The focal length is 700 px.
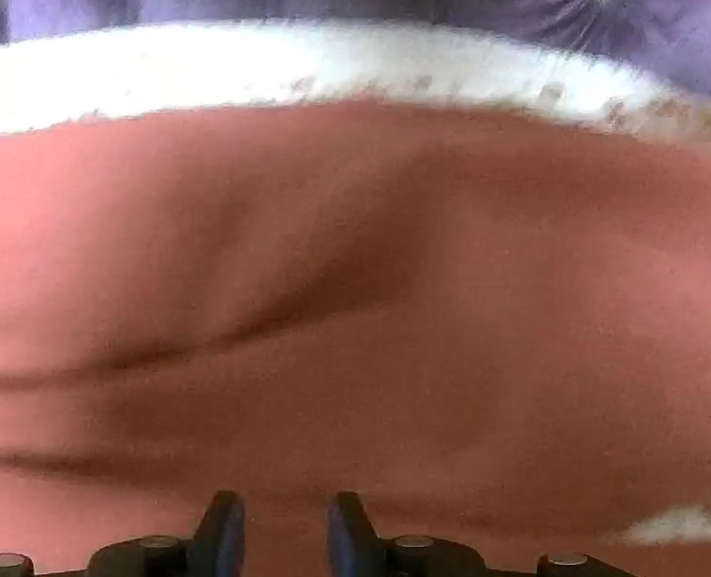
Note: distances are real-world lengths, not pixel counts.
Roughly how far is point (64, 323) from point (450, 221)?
0.156 metres

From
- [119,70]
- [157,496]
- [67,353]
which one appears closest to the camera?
[157,496]

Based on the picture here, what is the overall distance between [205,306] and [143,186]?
76 mm

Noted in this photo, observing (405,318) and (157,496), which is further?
(405,318)

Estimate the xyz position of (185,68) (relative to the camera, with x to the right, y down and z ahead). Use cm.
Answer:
(-9.3, -12.5, 37.5)

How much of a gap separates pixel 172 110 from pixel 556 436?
0.811 feet

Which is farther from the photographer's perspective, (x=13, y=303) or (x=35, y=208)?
(x=35, y=208)

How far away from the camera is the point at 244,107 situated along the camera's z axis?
35.2cm

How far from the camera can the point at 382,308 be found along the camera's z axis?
0.837 feet

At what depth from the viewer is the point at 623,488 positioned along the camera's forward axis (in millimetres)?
222

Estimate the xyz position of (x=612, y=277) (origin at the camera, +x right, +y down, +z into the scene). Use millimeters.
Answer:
(108, -6, 281)

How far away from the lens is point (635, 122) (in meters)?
0.360

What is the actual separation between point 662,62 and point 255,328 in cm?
31.3

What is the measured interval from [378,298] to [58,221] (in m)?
0.140

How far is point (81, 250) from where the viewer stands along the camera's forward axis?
268 mm

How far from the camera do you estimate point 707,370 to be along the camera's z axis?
0.257 meters

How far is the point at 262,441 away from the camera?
0.213 m

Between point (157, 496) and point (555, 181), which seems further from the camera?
point (555, 181)

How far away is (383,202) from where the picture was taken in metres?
0.284

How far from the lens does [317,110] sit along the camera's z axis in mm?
345

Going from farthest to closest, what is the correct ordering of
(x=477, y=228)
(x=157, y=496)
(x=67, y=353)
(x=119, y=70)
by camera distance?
(x=119, y=70) → (x=477, y=228) → (x=67, y=353) → (x=157, y=496)

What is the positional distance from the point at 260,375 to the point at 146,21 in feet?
0.959

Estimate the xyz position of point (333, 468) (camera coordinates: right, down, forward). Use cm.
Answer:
(-0.6, 5.5, 21.2)
